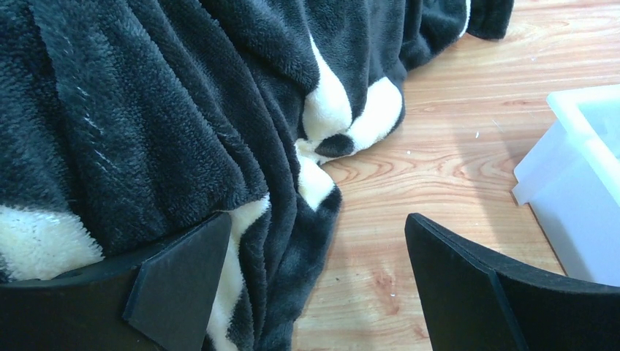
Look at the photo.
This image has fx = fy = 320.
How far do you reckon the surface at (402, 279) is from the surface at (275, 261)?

Approximately 0.092 meters.

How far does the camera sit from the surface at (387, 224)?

Approximately 0.235 meters.

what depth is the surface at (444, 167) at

Approximately 0.258 meters.

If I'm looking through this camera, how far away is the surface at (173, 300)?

Approximately 0.097 meters.

